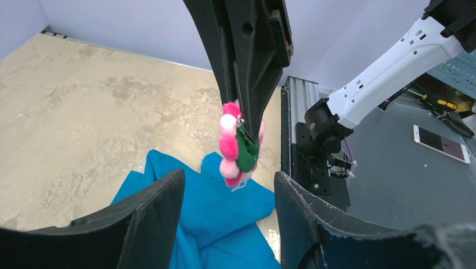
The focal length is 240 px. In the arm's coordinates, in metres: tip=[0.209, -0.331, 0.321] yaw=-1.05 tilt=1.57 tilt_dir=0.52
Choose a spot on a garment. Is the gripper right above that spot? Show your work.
Garment: at (220, 241)
Where the gripper would land: below the picture
Offset right in the picture ≈ 0.021 m
Offset up in the picture ≈ 0.061 m
Picture right, in the arm's axes = (cos(yaw), sin(yaw)) = (cos(-1.05), sin(-1.05)) = (0.498, -0.867)
Picture up, in the arm's axes = (-sin(yaw), cos(yaw)) = (0.867, 0.498)
Move = offset right × picture right + offset up × picture up = 0.021 × (0.498, -0.867) + 0.061 × (0.867, 0.498) = (0.063, 0.012) m
New position = tip + move = (0.209, -0.331) + (0.063, 0.012) = (0.272, -0.319) m
Length of the move = √(0.063² + 0.012²) = 0.064 m
Lined up (within 0.02 m)? 0.064 ≥ 0.02, so no
